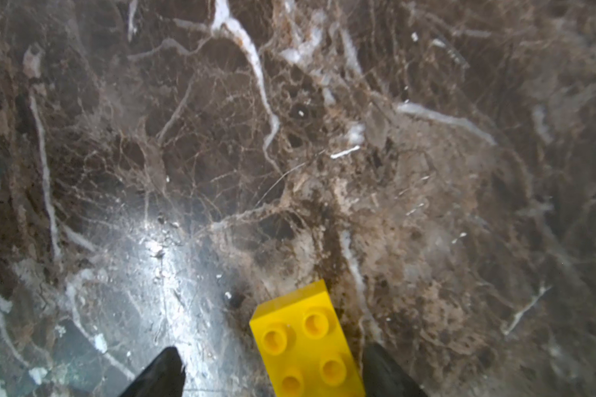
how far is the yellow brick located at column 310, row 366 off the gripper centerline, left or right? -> right: 1.4 centimetres
